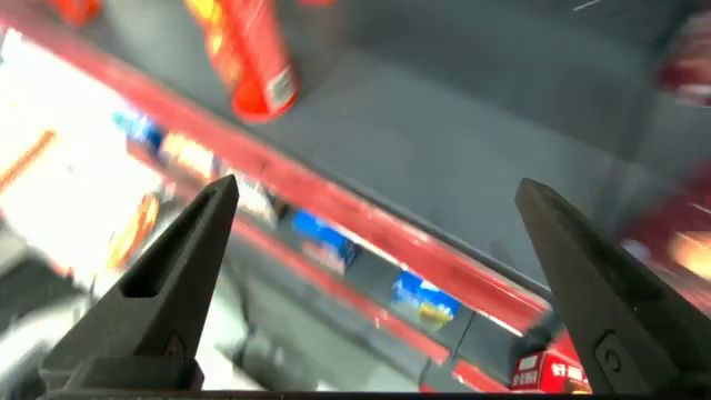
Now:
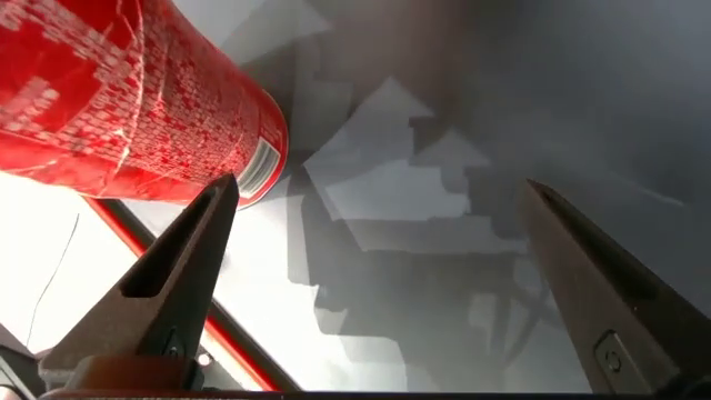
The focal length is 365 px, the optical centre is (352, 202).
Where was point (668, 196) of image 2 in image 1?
[456, 41]
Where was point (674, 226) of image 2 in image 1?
[463, 51]
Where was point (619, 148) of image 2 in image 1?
[428, 28]
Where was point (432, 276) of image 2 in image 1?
[347, 92]
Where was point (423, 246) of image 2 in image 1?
[340, 82]
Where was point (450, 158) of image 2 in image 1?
[347, 47]
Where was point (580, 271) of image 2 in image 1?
on the gripper
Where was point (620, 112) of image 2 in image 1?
[426, 16]
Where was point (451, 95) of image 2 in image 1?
[343, 24]
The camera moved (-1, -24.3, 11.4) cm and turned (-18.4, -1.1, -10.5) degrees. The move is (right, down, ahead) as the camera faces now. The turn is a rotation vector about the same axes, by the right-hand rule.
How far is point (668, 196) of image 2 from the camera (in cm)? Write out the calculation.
In image 1: (456, 41)
Lens distortion: small
With the camera's turn undone = (456, 41) rotated by (18.4, 1.1, 10.5) degrees = (534, -100)
Parallax in y = -100 - 196 = -296 px
Pixels from centre = -100 - 202 = -302 px
Depth = (focal length * move down - pixels from centre * move ahead) / parallax = (365 * (-24.3) - (-302) * 11.4) / (-296) = (-8869.5 - (-3442.8)) / (-296) = -5426.7 / (-296) = 18.3 cm
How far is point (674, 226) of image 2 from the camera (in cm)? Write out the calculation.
In image 1: (463, 51)
Lens distortion: small
With the camera's turn undone = (463, 51) rotated by (18.4, 1.1, 10.5) degrees = (538, -83)
Parallax in y = -83 - 226 = -309 px
Pixels from centre = -83 - 202 = -285 px
Depth = (focal length * move down - pixels from centre * move ahead) / parallax = (365 * (-24.3) - (-285) * 11.4) / (-309) = (-8869.5 - (-3249)) / (-309) = -5620.5 / (-309) = 18.2 cm
